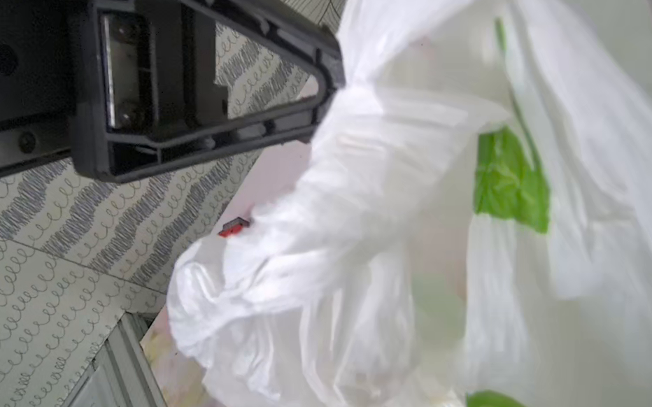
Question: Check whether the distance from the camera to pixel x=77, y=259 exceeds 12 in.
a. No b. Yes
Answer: b

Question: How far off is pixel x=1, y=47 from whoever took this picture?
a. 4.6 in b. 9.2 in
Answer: a

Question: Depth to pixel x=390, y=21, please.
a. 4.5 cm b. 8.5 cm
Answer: b

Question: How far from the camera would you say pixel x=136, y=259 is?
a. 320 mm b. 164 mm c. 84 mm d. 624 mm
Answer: d

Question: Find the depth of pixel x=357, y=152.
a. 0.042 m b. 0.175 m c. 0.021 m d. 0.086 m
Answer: d

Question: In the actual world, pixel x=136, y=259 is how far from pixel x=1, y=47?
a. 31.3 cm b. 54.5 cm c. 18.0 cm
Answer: b

